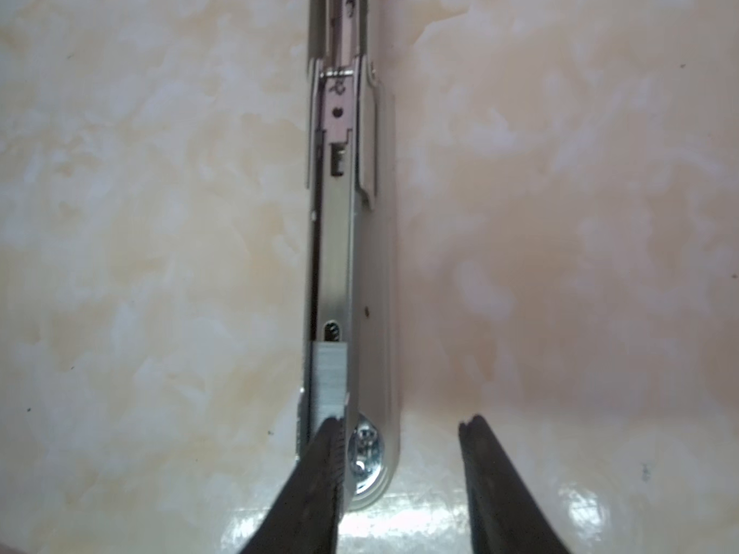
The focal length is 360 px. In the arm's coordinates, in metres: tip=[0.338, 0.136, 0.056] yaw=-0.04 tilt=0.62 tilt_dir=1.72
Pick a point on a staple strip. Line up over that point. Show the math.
Staple strip: at (329, 377)
Where the gripper would land: (412, 388)
Error right in the picture ~ -0.024 m
Error up in the picture ~ 0.010 m
Picture right, in the arm's axes = (cos(yaw), sin(yaw)) = (cos(-0.04), sin(-0.04)) = (0.999, -0.040)
Picture up, in the arm's axes = (-sin(yaw), cos(yaw)) = (0.040, 0.999)
Move = error right * picture right + error up * picture up = -0.024 * (0.999, -0.040) + 0.010 * (0.040, 0.999) = (-0.024, 0.011) m
New position = tip + move = (0.338, 0.136) + (-0.024, 0.011) = (0.314, 0.147) m
Length of the move = sqrt((-0.024)**2 + 0.011**2) = 0.026 m
Lined up before moving (within 0.02 m)? 0.026 >= 0.02, so no
